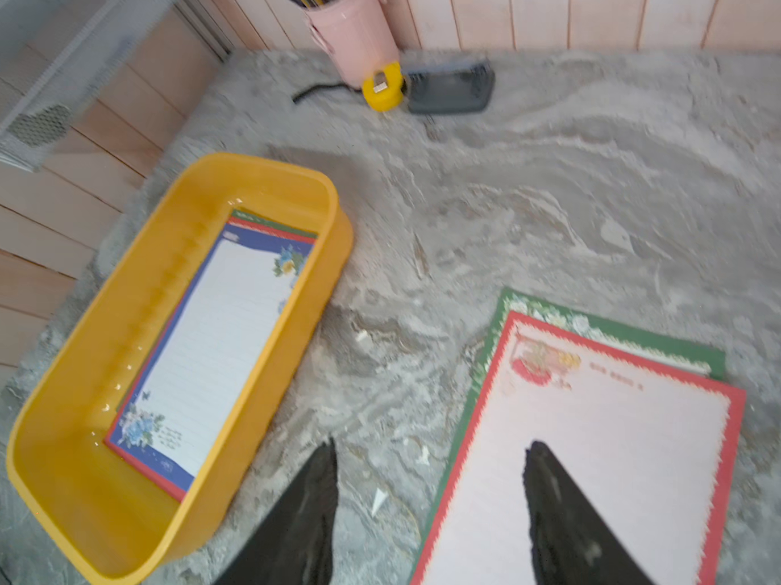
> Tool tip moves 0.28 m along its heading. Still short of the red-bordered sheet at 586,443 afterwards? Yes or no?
No.
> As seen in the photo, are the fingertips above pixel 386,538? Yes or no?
Yes.
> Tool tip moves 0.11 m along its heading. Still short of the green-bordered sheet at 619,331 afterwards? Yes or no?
Yes.
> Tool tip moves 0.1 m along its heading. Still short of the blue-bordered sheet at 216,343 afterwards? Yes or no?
Yes.
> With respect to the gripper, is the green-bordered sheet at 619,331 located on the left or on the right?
Right, I think.
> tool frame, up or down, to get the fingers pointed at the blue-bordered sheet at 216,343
The gripper should go down.
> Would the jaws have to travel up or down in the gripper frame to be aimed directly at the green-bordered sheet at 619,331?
It's down in the gripper's frame.
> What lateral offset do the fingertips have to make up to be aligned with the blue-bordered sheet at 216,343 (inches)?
Roughly 9.5 in to the left.
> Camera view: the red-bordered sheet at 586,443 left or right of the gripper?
I'm going with right.
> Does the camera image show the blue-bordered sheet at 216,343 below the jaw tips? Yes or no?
No.
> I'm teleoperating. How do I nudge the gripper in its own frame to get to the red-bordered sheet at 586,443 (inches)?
It's 4.4 in to the right, 6.2 in down and 5.2 in forward in the gripper's frame.
